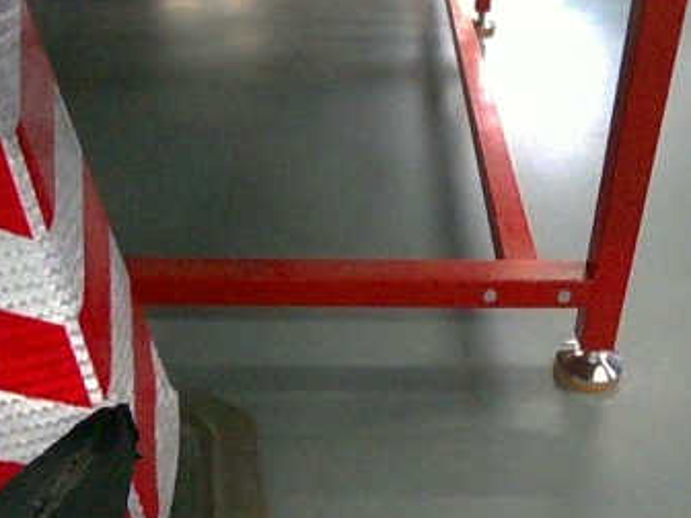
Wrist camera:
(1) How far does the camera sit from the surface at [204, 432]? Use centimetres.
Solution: 83.8 cm
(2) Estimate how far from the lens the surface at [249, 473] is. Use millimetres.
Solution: 798 mm
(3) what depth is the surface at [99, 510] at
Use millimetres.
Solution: 90 mm
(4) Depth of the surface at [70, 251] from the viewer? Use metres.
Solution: 0.549 m
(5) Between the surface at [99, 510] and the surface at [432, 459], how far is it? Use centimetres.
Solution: 78.5 cm
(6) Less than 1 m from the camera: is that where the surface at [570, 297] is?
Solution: yep
